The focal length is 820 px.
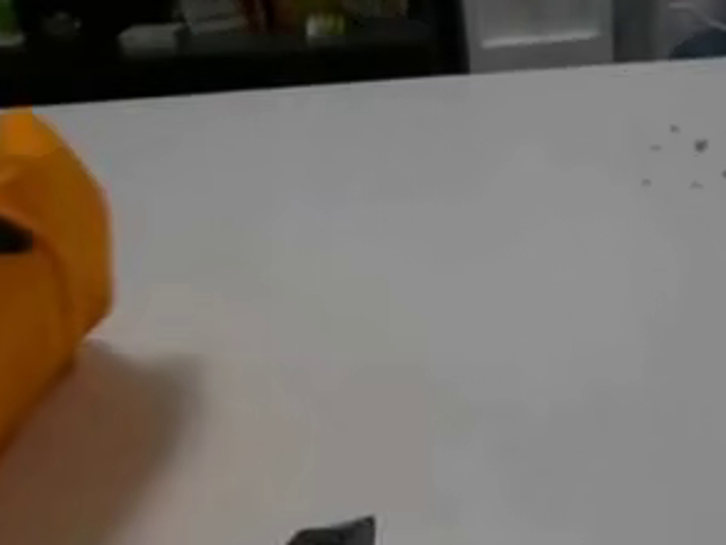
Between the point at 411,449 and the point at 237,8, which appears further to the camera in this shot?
the point at 237,8

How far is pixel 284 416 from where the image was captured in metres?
0.367

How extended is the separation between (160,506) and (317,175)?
272mm

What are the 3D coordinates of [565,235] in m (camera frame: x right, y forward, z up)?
(0.112, 0.441, 0.021)

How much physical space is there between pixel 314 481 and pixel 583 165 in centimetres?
27.9

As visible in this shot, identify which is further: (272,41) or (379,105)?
(272,41)

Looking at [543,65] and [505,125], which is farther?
[543,65]

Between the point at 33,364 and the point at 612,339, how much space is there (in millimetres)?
250

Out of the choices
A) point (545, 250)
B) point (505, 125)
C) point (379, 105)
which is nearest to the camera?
point (545, 250)

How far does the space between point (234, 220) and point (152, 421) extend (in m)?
0.174

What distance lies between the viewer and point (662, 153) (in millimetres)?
498

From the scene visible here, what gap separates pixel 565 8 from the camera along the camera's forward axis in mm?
1619

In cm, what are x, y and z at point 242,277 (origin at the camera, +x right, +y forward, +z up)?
(-6.4, 47.0, -0.4)

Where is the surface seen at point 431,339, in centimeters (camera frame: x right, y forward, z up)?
(3.3, 39.0, -3.2)

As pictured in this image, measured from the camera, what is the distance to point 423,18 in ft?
5.950

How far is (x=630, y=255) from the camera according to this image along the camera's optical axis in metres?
0.416

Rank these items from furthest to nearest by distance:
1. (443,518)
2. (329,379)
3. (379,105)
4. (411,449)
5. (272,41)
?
(272,41), (379,105), (329,379), (411,449), (443,518)

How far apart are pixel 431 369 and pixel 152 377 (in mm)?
135

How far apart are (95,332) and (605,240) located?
0.272 m

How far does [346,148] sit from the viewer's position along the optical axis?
585mm

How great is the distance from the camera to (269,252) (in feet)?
1.599

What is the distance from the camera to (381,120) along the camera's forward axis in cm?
61.1

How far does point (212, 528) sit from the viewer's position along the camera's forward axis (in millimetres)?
323
